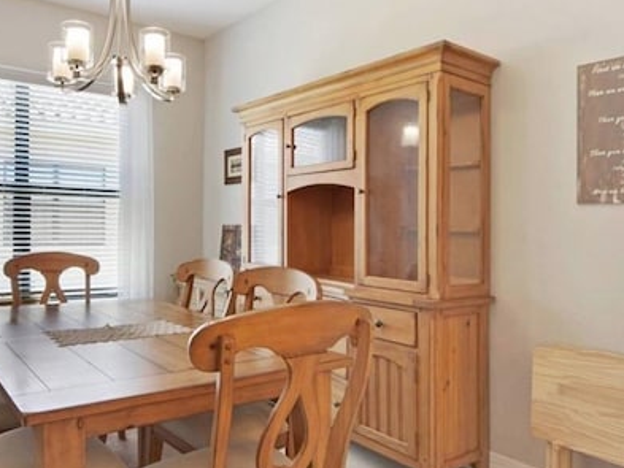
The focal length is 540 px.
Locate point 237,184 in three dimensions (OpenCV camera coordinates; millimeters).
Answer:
(-613, -401, 4337)

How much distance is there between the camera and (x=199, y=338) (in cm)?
107

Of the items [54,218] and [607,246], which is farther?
[54,218]

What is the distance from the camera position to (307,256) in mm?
3357

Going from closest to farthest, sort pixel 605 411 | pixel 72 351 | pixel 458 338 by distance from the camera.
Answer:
pixel 72 351 → pixel 605 411 → pixel 458 338

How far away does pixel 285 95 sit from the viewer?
312 cm

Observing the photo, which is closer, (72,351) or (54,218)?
(72,351)

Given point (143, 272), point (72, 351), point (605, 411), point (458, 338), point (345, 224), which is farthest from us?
point (143, 272)

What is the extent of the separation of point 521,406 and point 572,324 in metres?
0.45

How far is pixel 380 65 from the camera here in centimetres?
258

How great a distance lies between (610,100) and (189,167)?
10.7 feet

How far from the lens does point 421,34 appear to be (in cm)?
296

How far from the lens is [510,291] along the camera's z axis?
2.62 m

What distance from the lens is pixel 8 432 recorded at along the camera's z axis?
1.70 metres

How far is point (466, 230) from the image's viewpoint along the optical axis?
8.60ft

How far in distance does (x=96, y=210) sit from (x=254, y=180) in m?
1.51

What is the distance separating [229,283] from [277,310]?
139 centimetres

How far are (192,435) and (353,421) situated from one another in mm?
750

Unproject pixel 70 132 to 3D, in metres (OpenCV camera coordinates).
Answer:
(-1.88, -0.79, 3.99)

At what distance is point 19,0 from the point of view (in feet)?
12.0

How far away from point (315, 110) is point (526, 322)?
1.47 m

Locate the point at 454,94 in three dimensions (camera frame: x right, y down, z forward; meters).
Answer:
(0.63, -0.63, 2.50)

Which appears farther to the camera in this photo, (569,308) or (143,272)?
(143,272)
